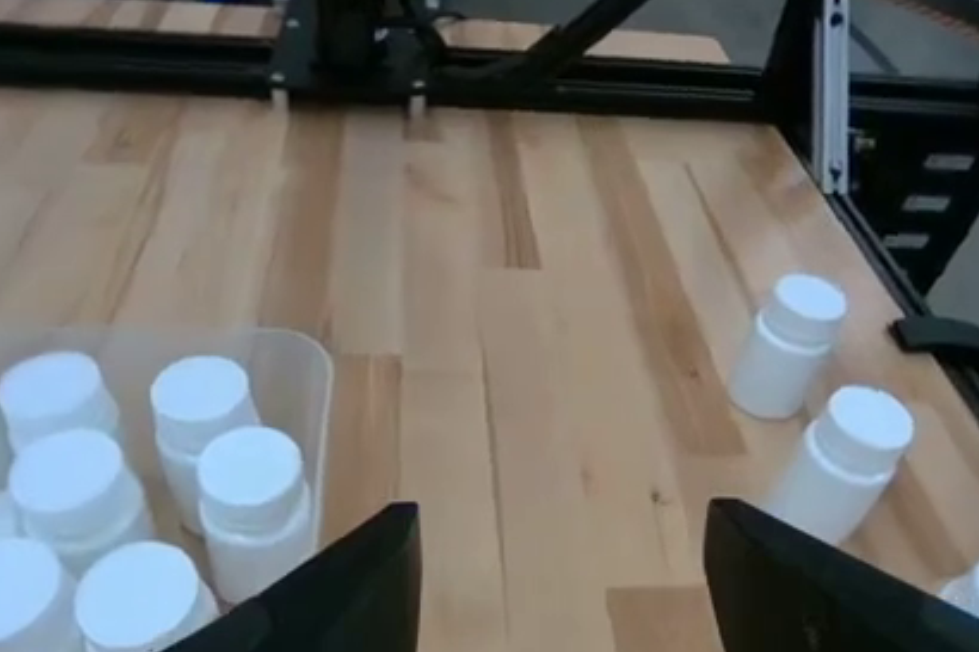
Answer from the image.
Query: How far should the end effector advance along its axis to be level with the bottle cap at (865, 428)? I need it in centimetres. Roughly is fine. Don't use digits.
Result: twenty centimetres
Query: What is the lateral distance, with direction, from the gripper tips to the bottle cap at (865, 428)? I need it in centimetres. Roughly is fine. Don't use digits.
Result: right by fourteen centimetres
